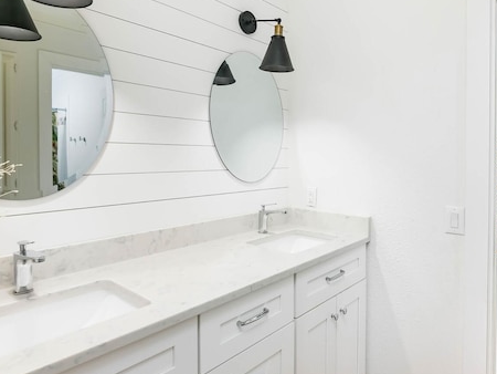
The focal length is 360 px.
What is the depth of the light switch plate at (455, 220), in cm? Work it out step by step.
Edge pixels: (455, 206), (455, 234)
Actual size ≈ 13.3 cm
Size in pixels = 234 − 206 = 28 px
Distance from the camera = focal length × actual size ÷ size in pixels = 360 × 13.3 ÷ 28 = 171.0 cm
